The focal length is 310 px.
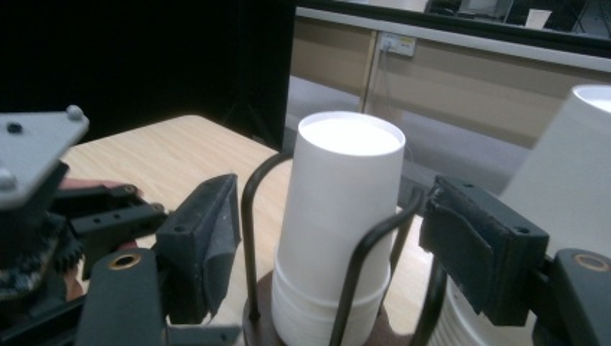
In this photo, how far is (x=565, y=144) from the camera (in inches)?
3.63

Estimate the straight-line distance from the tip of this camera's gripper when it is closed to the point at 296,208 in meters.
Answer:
0.055

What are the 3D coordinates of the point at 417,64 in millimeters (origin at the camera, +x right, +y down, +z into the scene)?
(507, -491, 1411)

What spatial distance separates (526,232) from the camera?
0.214 feet

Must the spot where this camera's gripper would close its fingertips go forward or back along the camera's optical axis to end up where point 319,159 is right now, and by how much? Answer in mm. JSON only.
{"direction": "forward", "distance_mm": 31}

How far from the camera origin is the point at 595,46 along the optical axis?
695mm

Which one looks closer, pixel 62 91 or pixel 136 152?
pixel 136 152

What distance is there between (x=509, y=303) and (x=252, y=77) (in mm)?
1419

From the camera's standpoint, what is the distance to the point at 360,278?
167mm

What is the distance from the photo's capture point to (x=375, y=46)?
152.4 cm

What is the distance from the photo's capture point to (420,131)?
199.7cm

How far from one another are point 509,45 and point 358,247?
1309 millimetres

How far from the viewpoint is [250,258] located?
0.624 ft

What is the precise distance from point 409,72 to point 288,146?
0.746m

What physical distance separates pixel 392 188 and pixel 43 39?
1089mm

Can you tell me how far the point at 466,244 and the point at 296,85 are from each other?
8.954 ft

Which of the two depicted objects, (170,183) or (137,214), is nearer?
(137,214)

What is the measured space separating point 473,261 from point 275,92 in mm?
1398

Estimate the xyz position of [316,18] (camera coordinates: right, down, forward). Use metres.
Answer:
(0.061, -0.833, 1.680)

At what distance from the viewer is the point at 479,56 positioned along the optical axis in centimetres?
122.1

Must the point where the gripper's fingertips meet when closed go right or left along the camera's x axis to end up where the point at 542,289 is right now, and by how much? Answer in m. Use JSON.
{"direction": "right", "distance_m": 0.038}

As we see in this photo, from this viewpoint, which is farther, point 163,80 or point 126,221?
point 163,80

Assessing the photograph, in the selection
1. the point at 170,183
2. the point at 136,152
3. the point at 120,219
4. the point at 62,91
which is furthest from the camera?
the point at 62,91

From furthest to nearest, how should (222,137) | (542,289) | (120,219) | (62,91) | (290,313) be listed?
(62,91) > (222,137) > (290,313) > (120,219) > (542,289)

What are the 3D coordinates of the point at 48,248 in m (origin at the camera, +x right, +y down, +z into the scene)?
(-0.112, 0.033, 0.136)

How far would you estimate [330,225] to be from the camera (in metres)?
0.153

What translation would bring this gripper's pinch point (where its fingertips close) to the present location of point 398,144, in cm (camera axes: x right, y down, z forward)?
(3.6, -2.0, 3.8)
